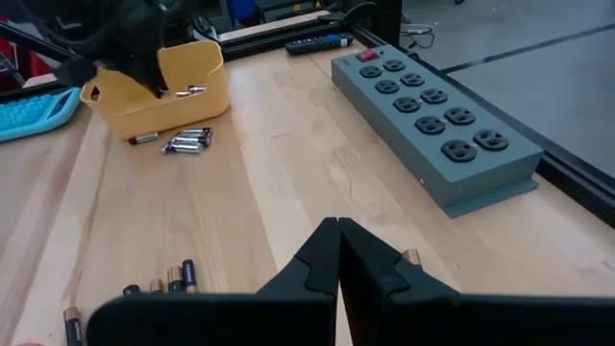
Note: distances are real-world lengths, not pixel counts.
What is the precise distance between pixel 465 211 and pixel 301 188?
174mm

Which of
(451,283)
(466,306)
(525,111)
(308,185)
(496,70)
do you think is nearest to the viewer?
(466,306)

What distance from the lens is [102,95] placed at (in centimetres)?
48.8

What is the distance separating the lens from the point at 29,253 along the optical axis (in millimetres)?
339

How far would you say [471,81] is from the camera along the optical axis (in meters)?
1.985

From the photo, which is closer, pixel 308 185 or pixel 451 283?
pixel 451 283

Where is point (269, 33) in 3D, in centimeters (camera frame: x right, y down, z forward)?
(-8.8, -31.6, 69.2)

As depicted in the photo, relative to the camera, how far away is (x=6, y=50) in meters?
1.306

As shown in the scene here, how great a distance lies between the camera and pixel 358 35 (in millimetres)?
635

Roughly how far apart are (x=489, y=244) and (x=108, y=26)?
18.49 inches

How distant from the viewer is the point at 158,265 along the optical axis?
0.309m

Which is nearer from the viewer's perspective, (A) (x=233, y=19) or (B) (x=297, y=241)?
(B) (x=297, y=241)

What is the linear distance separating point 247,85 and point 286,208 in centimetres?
31.2

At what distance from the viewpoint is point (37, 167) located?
1.492 feet

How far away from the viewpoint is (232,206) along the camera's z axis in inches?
13.94

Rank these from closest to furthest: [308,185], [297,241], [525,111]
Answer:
[297,241]
[308,185]
[525,111]

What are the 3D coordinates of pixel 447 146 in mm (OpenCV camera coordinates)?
(142, -29, 319)

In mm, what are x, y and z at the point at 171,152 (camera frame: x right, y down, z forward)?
(-197, -32, 443)

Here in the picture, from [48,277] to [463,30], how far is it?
9.857 feet

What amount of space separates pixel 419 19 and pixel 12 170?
3.128m

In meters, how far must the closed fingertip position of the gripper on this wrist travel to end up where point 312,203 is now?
0.234

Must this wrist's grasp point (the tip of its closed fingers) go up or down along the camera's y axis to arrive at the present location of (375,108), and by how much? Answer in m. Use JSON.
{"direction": "up", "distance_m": 0.104}

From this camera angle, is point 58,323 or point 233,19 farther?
point 233,19

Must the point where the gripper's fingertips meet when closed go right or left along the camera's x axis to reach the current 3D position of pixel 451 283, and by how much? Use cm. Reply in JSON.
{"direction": "right", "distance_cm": 10.9}

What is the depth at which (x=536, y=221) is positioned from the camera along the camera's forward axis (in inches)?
11.51

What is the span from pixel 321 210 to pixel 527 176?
215 mm

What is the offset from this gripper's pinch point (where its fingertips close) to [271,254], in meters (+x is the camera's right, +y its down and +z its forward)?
(-0.047, 0.059, 0.193)
